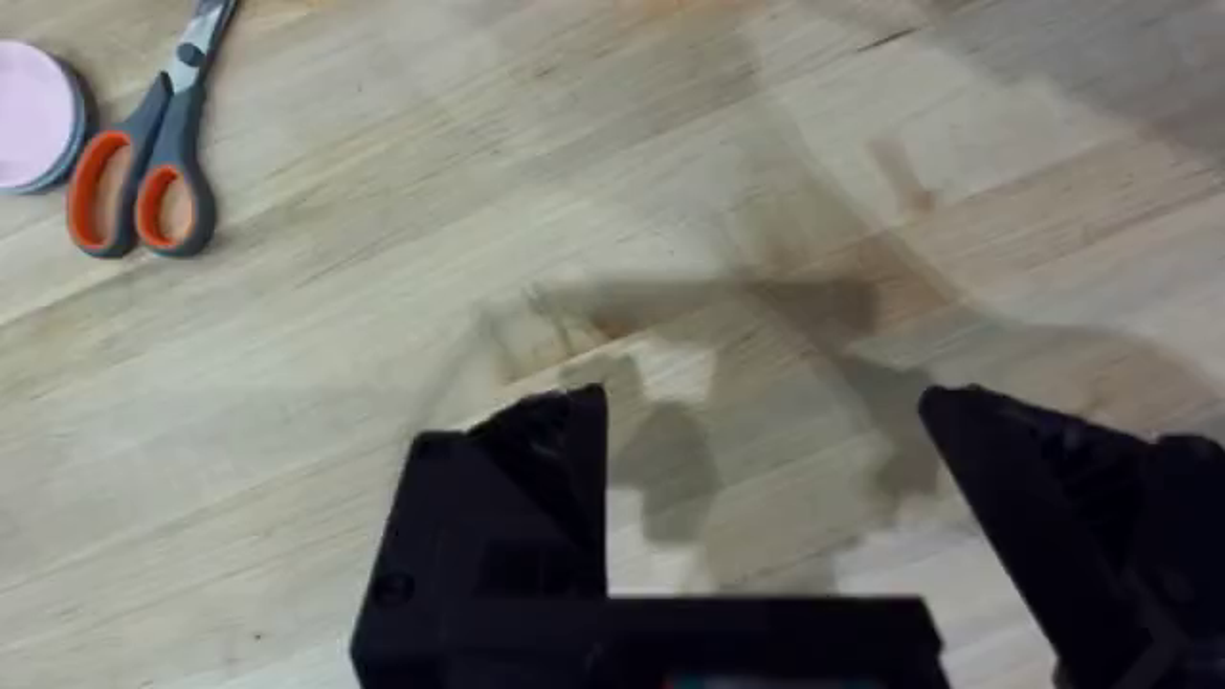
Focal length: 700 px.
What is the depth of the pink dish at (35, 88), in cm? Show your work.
True size ≈ 6.8 cm
Edge pixels: (38, 50), (38, 178)
Size in the image = 178 − 50 = 128 px
Distance = focal length × true size / size in the image = 700 × 6.8 / 128 = 37.2 cm
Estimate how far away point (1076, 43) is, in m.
0.349
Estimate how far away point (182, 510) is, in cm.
38.0
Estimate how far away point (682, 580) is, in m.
0.359
